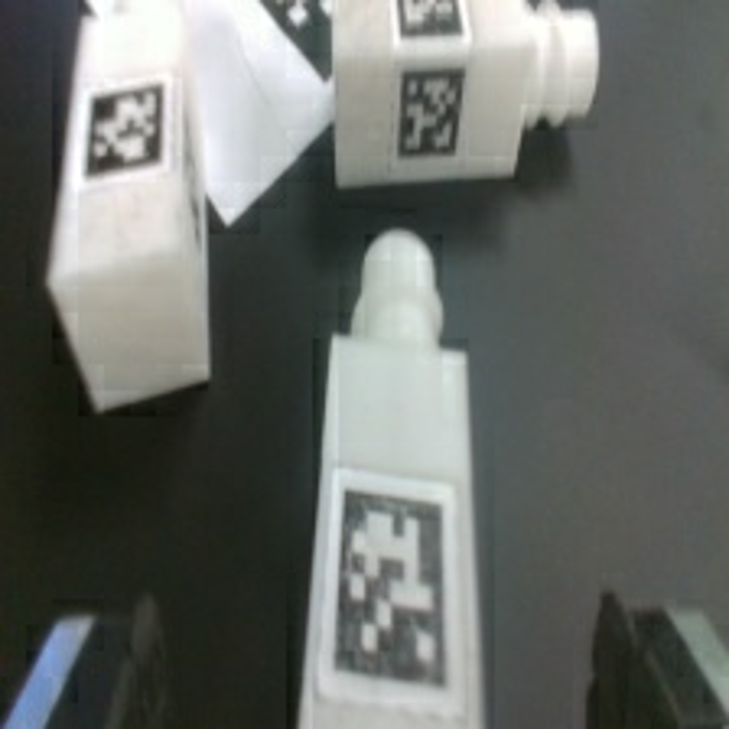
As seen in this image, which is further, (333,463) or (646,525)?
(646,525)

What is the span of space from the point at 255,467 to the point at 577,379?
0.095 m

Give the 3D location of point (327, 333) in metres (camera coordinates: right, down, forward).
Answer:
(-0.013, -0.004, 0.157)

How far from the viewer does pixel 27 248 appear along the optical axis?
0.167 m

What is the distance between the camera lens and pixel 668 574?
13.1cm

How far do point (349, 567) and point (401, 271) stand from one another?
2.00 inches

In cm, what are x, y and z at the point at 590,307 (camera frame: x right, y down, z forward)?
(7.0, -0.9, 16.2)

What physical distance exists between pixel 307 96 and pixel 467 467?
4.79 inches

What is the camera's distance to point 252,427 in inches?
5.72

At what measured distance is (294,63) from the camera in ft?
0.662

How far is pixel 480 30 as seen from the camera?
0.532 ft

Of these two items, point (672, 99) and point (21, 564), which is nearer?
point (21, 564)

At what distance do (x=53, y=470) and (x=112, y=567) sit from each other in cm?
2.6

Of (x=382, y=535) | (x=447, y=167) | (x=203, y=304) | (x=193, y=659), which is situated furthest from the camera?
(x=447, y=167)

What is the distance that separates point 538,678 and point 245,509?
0.077 meters

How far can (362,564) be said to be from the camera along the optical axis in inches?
3.81

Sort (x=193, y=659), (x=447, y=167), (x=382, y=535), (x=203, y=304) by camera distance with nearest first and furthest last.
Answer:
(x=382, y=535) < (x=193, y=659) < (x=203, y=304) < (x=447, y=167)

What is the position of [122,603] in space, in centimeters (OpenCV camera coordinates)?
(-6.1, 3.4, 12.7)

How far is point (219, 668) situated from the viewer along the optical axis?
122 millimetres

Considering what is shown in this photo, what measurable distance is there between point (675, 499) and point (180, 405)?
0.137 m

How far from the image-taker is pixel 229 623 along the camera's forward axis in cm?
12.6

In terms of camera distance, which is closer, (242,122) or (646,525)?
(646,525)

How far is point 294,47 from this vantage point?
205 millimetres
